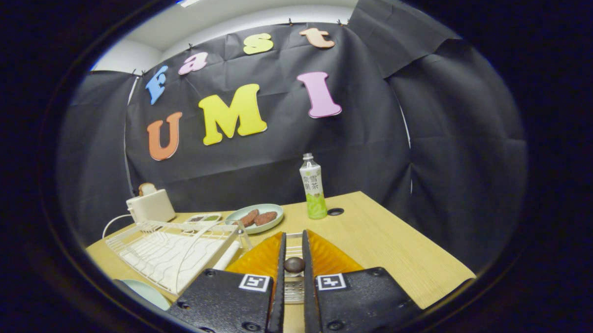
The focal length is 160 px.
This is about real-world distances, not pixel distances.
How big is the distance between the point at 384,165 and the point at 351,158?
18.6cm

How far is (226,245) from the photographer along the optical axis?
21.4cm

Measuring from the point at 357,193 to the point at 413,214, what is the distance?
0.491m

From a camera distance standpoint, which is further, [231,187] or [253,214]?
[231,187]

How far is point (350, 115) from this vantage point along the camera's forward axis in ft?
2.319

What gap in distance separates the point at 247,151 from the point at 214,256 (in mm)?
605

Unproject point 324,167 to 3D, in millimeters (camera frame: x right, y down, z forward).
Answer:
(128, 5, 726)

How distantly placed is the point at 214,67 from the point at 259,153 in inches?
28.23

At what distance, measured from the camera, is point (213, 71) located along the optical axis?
0.680 meters

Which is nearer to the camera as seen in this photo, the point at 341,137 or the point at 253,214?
the point at 253,214

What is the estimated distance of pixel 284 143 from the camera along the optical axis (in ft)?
2.357

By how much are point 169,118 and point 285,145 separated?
0.757 m

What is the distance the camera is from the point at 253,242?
1.120 feet

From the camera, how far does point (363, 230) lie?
1.024ft

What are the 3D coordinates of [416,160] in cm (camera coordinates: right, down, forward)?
(61.4, -3.8, 63.6)

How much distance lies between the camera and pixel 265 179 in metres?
0.727

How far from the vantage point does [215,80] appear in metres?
0.688

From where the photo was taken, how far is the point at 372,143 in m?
0.710

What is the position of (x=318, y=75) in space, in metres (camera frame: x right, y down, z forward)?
(0.114, -0.540, 0.690)

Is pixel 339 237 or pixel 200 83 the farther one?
pixel 200 83

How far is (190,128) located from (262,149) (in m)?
0.448

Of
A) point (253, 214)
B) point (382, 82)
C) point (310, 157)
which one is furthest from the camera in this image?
point (382, 82)

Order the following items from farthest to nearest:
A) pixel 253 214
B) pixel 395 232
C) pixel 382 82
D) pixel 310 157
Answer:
pixel 382 82, pixel 253 214, pixel 310 157, pixel 395 232
